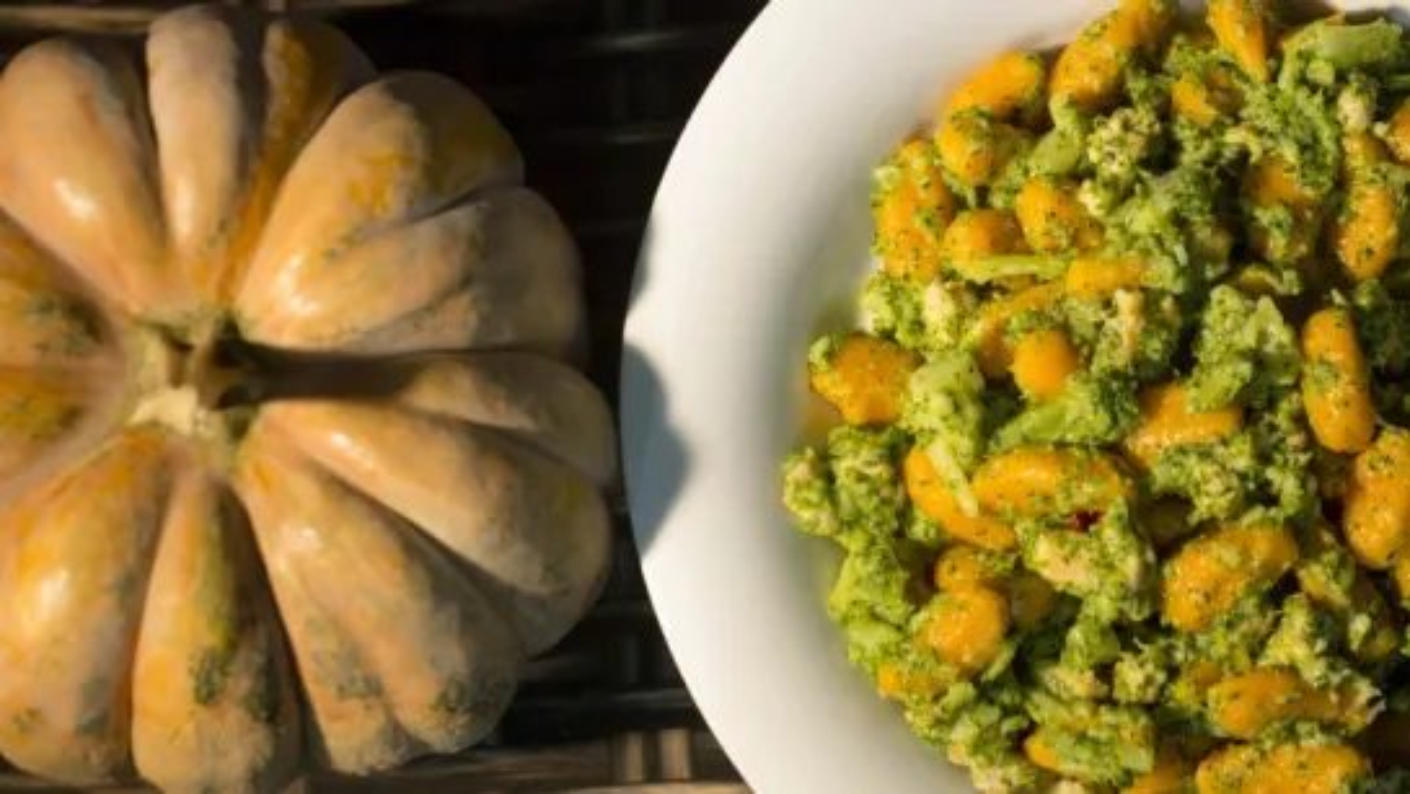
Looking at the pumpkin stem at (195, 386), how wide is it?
27 millimetres or so.
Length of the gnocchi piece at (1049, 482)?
My estimate is 30 millimetres.
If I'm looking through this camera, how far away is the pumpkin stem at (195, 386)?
Its depth is about 474 millimetres.
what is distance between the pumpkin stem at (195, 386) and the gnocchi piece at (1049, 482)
Just about 162 millimetres.
